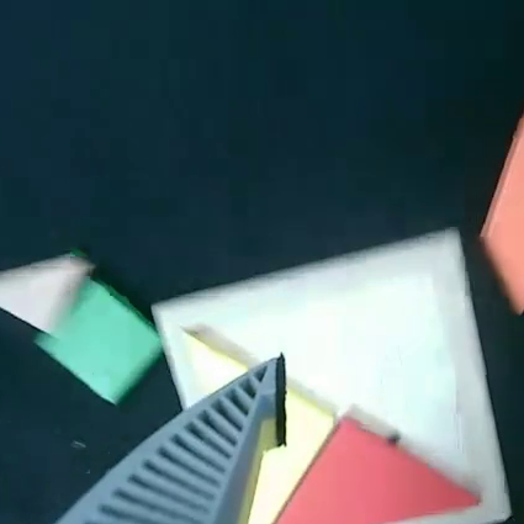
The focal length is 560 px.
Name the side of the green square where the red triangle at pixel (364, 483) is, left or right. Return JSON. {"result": "right"}
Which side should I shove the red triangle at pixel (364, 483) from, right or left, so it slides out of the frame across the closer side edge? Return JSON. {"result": "left"}
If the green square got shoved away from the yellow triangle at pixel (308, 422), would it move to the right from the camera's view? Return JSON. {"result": "no"}
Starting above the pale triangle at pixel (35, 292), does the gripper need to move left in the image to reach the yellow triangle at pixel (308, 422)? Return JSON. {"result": "no"}
